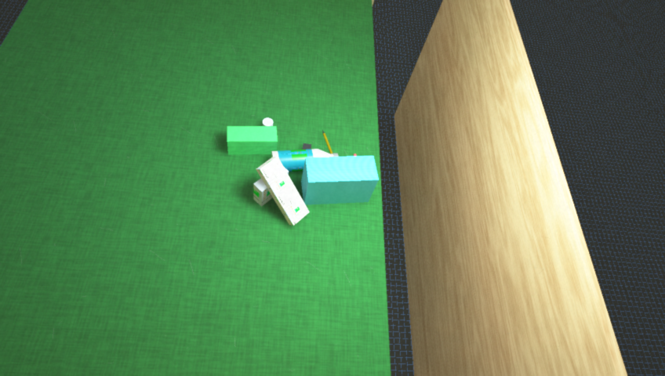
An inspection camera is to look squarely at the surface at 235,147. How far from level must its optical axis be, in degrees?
0°

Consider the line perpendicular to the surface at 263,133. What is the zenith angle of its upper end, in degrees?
0°

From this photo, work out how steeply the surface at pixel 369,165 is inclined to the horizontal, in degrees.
0°

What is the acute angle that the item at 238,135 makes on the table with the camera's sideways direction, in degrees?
7°

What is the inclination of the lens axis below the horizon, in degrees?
58°

